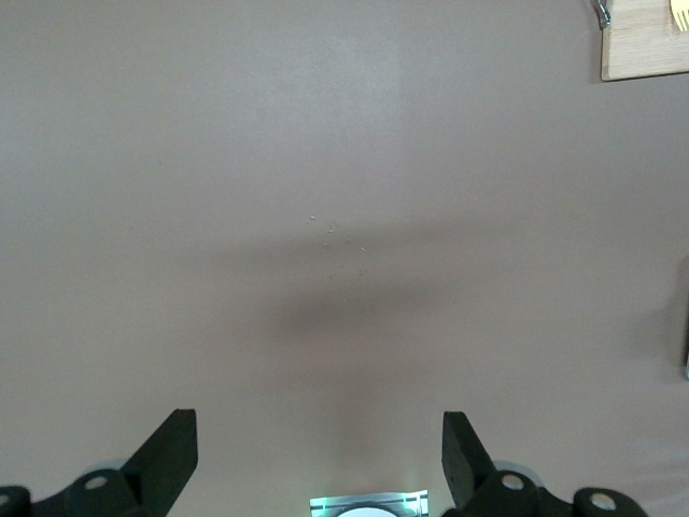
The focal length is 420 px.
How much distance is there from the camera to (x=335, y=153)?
0.535 m

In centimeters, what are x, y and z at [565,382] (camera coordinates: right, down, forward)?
(33.2, 18.2, 63.2)

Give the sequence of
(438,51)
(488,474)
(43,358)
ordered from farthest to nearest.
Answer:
(43,358)
(438,51)
(488,474)

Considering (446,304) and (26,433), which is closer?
(446,304)

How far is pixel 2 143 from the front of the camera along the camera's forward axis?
0.528 meters

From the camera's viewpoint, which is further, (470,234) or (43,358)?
(43,358)

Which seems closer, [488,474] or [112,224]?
[488,474]

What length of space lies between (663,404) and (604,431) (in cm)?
9.7

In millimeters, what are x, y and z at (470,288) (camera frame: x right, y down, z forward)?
(173, 35, 588)

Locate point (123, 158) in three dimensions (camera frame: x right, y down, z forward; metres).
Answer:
(-0.290, -0.135, 0.535)

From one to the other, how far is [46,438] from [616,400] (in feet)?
2.925

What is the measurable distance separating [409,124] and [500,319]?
0.992 feet

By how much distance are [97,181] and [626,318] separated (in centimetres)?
75.9

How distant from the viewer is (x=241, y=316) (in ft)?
1.956

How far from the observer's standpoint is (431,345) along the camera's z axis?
0.612 metres

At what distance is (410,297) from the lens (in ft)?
1.938

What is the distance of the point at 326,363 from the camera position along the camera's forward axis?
619mm

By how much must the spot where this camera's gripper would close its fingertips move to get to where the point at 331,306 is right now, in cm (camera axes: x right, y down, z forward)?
(-1.4, -0.1, 42.9)

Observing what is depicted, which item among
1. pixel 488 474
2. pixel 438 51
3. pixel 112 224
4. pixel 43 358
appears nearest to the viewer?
pixel 488 474

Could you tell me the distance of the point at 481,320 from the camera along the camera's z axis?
1.973ft

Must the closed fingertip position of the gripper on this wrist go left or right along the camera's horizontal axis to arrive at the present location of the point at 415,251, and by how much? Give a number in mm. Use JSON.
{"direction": "right", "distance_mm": 102}

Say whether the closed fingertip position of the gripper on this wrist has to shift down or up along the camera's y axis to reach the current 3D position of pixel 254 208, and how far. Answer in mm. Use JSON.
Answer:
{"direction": "up", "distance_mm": 135}

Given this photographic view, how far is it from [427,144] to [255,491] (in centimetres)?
60.6

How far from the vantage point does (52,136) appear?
1.724ft

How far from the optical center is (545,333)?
60.8cm

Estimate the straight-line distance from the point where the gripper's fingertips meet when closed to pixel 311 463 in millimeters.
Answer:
570

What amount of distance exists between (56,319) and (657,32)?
0.869 meters
